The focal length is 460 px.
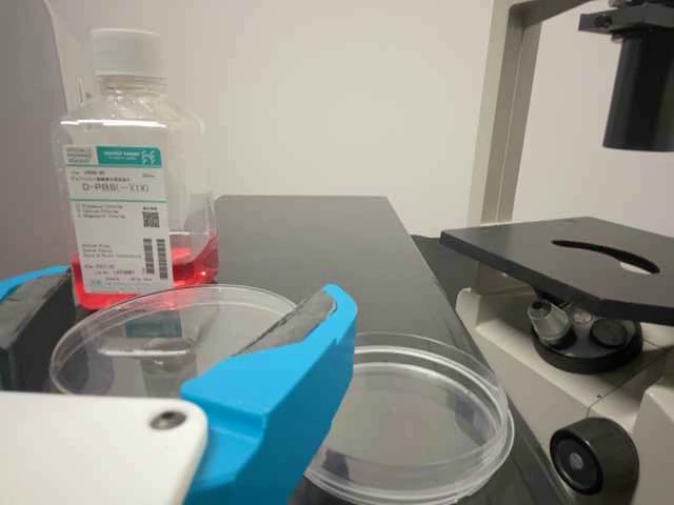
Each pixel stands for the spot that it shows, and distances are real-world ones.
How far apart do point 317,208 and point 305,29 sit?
531mm

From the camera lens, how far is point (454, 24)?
95.8 cm

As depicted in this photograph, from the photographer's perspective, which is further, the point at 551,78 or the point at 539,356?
the point at 551,78

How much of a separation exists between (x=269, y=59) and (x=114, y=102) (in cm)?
77.2

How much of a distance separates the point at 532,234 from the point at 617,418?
155 millimetres

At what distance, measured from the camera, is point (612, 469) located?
0.28 metres

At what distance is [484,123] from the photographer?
1.427 ft

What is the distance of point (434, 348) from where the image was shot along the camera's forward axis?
0.679 feet

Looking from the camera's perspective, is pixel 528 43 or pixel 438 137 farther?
pixel 438 137

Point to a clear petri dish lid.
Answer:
(174, 340)

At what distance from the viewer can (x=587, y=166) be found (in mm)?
1024

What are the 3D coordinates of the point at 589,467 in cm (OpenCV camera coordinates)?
(15.3, 13.2, 28.2)

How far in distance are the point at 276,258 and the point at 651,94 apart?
296 millimetres

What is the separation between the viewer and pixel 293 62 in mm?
967

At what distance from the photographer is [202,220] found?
308mm

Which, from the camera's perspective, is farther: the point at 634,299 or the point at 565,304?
the point at 565,304

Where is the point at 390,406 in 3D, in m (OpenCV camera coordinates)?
(0.022, 0.065, 0.193)

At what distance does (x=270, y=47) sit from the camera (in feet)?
3.14
